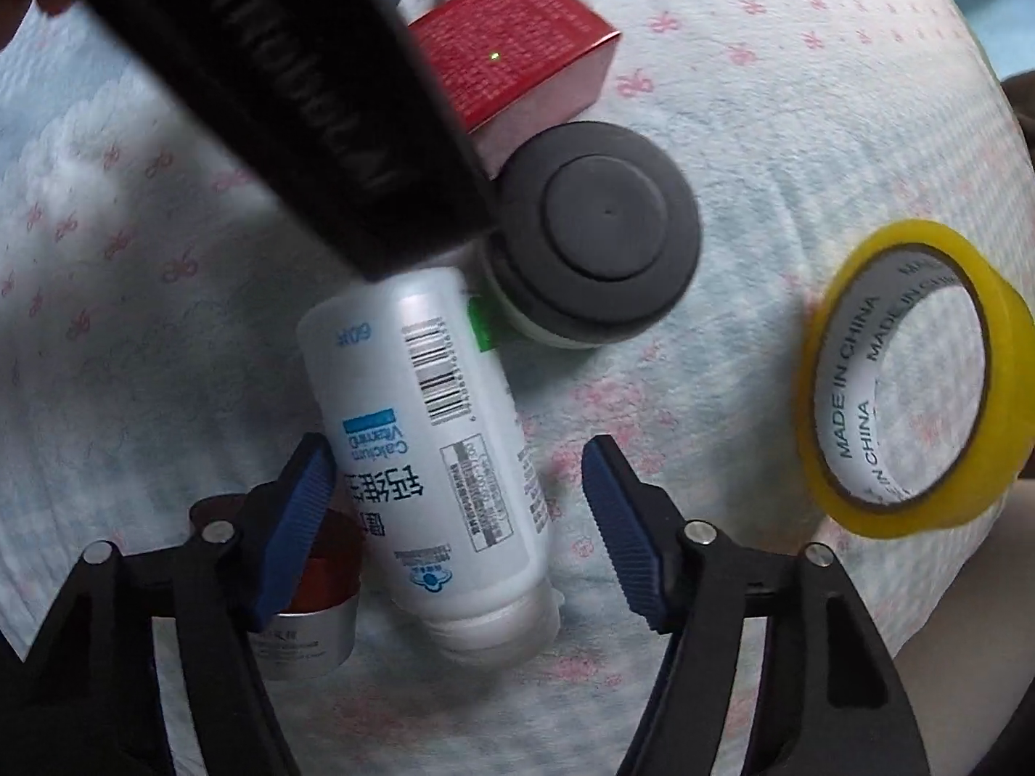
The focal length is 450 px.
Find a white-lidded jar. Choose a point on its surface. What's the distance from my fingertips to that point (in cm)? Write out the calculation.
Where the fingertips would meet: pixel (459, 452), depth: about 12.9 cm
White-lidded jar: pixel (411, 390), depth: about 8.9 cm
Forward = object depth - fingertip depth = 8.9 - 12.9 = -4.0 cm
Right of the fingertips: about -1.0 cm
Down from the fingertips: about -2.4 cm
Distance = sqrt(forward^2 + right^2 + down^2) = sqrt((-4.0)^2 + (-1.0)^2 + (-2.4)^2) = 4.8 cm
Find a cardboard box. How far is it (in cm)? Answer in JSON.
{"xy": [520, 56], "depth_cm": 10.0}
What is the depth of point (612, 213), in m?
0.089
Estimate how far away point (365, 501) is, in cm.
9.4
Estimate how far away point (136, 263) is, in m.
0.136
